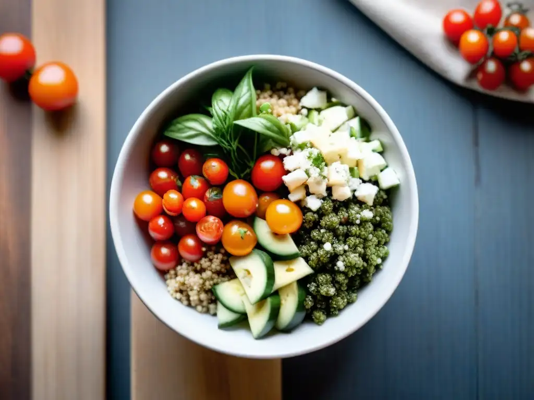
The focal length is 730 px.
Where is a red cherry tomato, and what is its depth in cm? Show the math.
Location: (268, 173)
Edges: (263, 190), (273, 155)
Apparent size = √((273 - 263)² + (190 - 155)²) = 36 px
True size ≈ 2.4 cm
Distance from the camera = focal length · true size / apparent size = 730 · 2.4 / 36 = 48.7 cm
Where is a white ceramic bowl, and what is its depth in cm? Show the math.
Location: (137, 183)
Edges: (111, 183), (415, 238)
Apparent size = √((415 - 111)² + (238 - 183)²) = 309 px
True size ≈ 19.9 cm
Distance from the camera = focal length · true size / apparent size = 730 · 19.9 / 309 = 47.0 cm
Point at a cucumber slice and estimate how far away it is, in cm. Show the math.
Location: (291, 307)
Edges: (286, 331), (295, 282)
Apparent size = √((295 - 286)² + (331 - 282)²) = 50 px
True size ≈ 3.3 cm
Distance from the camera = focal length · true size / apparent size = 730 · 3.3 / 50 = 48.2 cm
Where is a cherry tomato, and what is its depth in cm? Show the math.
Location: (53, 86)
Edges: (29, 95), (76, 78)
Apparent size = √((76 - 29)² + (95 - 78)²) = 50 px
True size ≈ 3.5 cm
Distance from the camera = focal length · true size / apparent size = 730 · 3.5 / 50 = 51.1 cm
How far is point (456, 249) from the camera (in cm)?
57.0
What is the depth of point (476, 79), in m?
0.57
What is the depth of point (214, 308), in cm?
48.7
